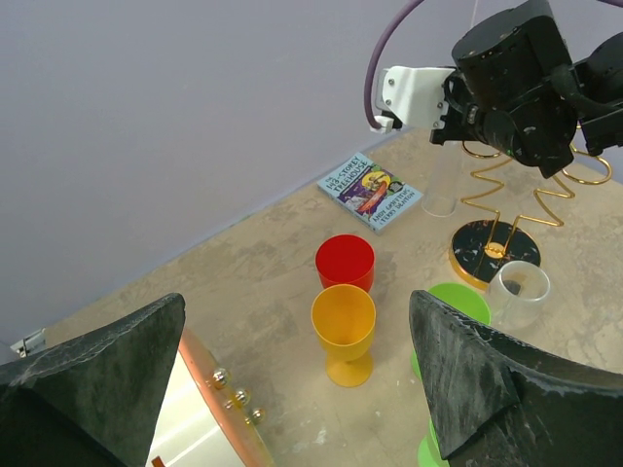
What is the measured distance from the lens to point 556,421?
60mm

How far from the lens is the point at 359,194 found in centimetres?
81.5

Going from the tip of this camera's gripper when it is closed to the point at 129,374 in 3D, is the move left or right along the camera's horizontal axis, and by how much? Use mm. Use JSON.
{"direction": "left", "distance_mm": 43}

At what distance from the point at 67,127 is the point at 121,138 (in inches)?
2.90

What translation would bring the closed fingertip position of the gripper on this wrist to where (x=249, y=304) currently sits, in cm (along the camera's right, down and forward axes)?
(-11.3, 9.8, 54.3)

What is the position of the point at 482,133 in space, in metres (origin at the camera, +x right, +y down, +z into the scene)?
(0.157, -0.098, 0.357)

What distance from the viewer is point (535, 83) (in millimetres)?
284

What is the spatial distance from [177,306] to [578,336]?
657mm

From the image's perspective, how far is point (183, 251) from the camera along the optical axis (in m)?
0.790

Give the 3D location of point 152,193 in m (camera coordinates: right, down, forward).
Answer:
(-0.297, -0.079, 0.683)

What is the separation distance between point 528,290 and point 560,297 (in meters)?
0.206

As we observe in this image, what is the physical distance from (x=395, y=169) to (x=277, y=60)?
1.191 ft

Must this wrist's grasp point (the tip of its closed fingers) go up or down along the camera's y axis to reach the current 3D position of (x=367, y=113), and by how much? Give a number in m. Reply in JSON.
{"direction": "up", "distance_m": 0.150}

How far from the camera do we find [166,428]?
325mm

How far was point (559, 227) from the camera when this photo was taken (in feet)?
2.387

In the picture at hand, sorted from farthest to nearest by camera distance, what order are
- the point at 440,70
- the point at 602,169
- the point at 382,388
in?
the point at 602,169, the point at 382,388, the point at 440,70

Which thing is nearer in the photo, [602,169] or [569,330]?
[569,330]

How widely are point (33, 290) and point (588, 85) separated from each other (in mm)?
824

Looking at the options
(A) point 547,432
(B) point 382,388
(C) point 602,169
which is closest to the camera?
(A) point 547,432

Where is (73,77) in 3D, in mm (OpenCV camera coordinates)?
(-334, -219, 514)

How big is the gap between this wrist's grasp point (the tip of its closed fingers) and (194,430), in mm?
247

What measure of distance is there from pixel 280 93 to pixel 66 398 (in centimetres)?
71.2

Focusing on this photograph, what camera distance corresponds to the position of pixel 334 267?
567 millimetres

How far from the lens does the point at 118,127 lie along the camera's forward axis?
0.586m

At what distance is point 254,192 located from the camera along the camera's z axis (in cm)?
82.2

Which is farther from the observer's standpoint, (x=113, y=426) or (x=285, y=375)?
(x=285, y=375)

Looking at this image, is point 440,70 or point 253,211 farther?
point 253,211
